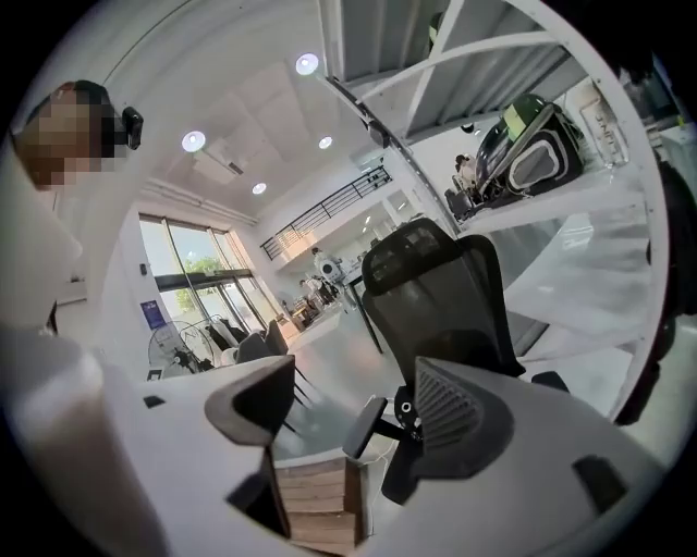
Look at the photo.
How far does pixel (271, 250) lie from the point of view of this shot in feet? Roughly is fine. 20 feet.
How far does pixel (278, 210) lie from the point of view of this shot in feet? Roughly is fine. 20 feet.
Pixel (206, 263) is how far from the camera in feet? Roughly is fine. 12 feet.
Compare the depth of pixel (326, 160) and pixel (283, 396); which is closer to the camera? Pixel (283, 396).
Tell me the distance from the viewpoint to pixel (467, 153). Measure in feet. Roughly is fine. 8 feet.
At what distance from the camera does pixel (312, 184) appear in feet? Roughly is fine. 19 feet.
